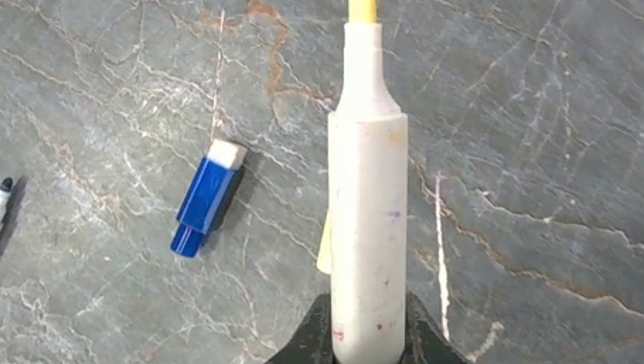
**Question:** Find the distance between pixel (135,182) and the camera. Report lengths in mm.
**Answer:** 217 millimeters.

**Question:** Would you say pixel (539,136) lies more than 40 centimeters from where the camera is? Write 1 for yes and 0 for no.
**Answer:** 0

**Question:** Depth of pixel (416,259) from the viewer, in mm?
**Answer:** 203 millimeters.

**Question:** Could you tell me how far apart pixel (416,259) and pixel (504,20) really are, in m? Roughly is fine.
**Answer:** 0.08 meters.

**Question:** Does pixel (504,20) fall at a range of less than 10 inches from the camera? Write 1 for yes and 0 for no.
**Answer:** 1

